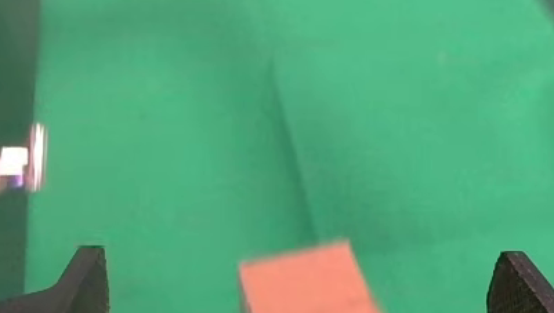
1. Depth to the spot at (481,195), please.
59.5 centimetres
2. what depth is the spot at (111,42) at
78.4 centimetres
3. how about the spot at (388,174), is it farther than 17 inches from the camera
yes
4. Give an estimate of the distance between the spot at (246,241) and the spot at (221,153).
11.7 centimetres
